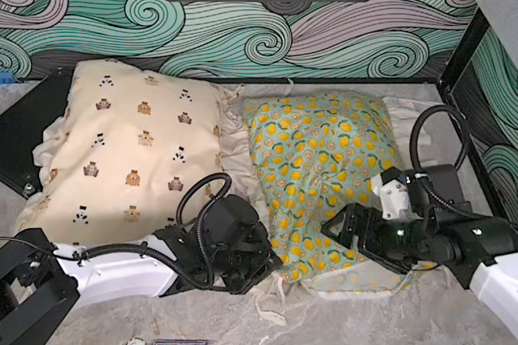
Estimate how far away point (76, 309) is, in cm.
49.7
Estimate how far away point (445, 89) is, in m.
1.27
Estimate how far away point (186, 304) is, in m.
0.88
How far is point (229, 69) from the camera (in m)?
1.26
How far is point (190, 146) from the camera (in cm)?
98.9
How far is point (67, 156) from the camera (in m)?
0.92
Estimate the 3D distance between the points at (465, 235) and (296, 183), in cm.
38.6
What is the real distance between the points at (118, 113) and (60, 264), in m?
0.49
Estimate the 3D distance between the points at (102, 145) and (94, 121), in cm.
6.4
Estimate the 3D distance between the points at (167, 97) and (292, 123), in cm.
26.6
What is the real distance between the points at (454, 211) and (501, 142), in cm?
58.4
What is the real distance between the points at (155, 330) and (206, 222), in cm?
29.0
